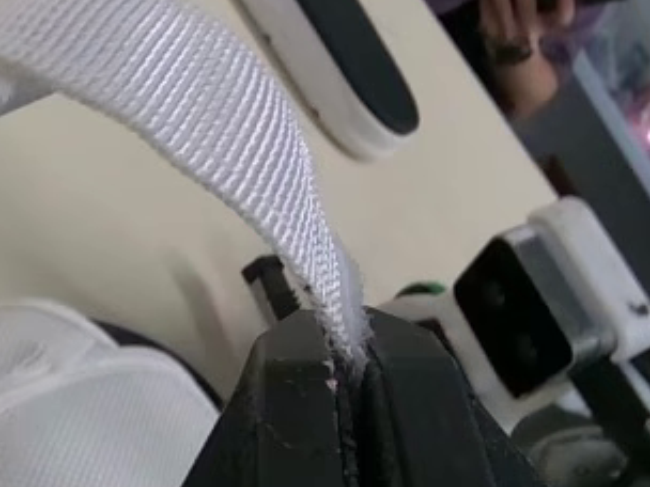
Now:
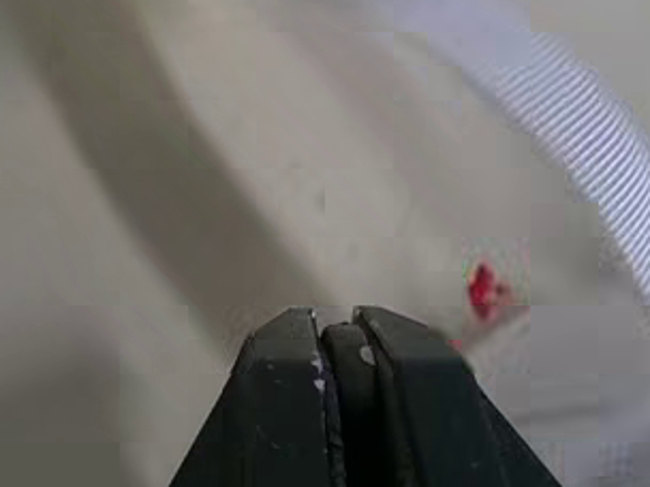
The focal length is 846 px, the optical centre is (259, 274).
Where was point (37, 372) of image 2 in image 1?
out of view
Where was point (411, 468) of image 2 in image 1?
on the gripper
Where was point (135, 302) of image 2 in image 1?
out of view
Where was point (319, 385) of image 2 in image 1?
on the gripper
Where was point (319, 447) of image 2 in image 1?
on the gripper
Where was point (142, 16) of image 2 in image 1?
out of view
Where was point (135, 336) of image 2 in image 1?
out of view
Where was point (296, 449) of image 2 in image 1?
on the gripper
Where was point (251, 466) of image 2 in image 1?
on the gripper
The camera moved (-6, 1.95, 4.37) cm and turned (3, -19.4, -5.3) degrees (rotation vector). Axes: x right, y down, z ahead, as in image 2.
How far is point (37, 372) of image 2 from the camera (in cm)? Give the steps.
Match in image 1: out of view, so can't triangulate
Depth ≈ 11.6 cm
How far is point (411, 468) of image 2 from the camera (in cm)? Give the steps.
Match in image 1: it moves with the camera, so can't triangulate
Depth ≈ 6.6 cm
